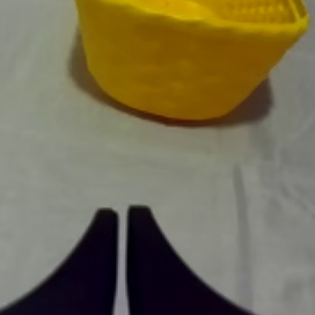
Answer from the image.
> How far away does the basket near [184, 24] sit from the point where this was shot (centimeters)?
28cm
> Depth estimate for the spot at [122, 128], please. Measure in centimeters.
35cm
> How far away from the viewer does the spot at [141, 190] sit (centimeters)?
32cm
> Depth of the spot at [93, 140] from the viewer (centimeters)?
34cm
> Please estimate how far the spot at [93, 140] lies from the basket near [184, 24]. Measure in centimeters.
11cm
> Find the distance between the spot at [182, 104] and the camera. Measure in centimeters.
35cm
> Compute the depth of the spot at [56, 100] in camera coordinates. Measure in centimeters.
35cm
